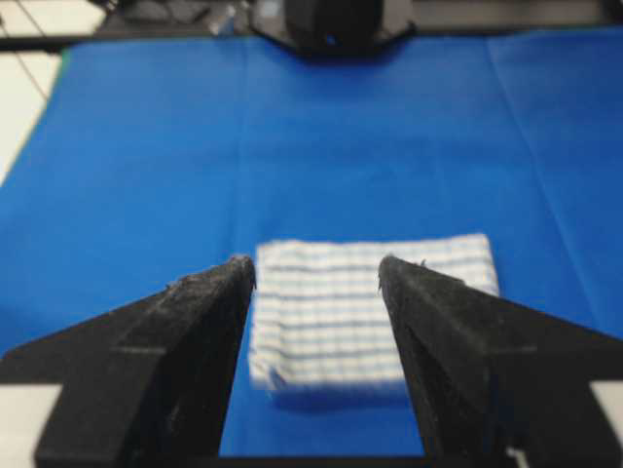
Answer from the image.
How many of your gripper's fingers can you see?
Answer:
Two fingers
Say the depth of the point at column 382, row 329. (Unit: centimetres)
Answer:
45.4 cm.
The point at column 95, row 298 further away than the point at column 475, row 95? True or false?
Answer:
False.
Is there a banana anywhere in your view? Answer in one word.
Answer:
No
Which of the towel at pixel column 331, row 312 and the point at column 517, row 175 is the camera farther from?
Answer:
The point at column 517, row 175.
From where this photo was taken, how far away is the point at column 289, row 315 in centimetres?
Answer:
46.4 cm.
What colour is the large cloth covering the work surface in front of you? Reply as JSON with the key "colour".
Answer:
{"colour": "blue"}
